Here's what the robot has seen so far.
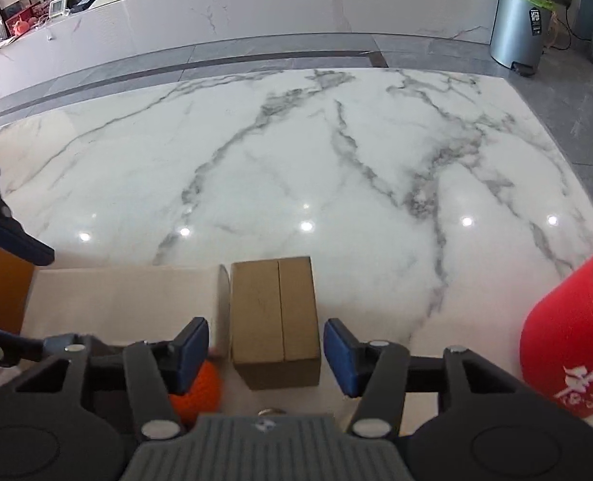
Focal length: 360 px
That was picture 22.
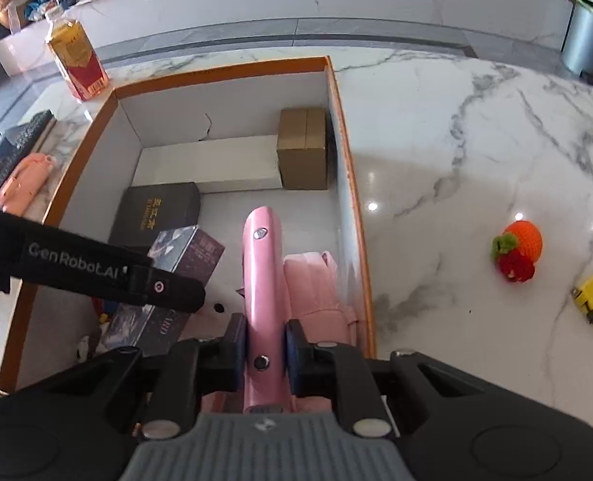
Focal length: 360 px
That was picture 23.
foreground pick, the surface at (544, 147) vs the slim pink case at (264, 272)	the slim pink case at (264, 272)
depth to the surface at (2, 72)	66.8 in
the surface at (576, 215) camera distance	12.3 in
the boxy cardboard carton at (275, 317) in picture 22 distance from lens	6.6 in
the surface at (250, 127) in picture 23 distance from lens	13.6 in
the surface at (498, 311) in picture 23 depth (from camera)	10.6 in
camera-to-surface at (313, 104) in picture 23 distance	12.8 in
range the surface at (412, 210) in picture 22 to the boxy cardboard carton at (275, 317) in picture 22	6.4 in
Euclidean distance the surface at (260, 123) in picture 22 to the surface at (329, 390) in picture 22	10.4 in
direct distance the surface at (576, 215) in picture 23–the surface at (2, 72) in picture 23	118.7 in
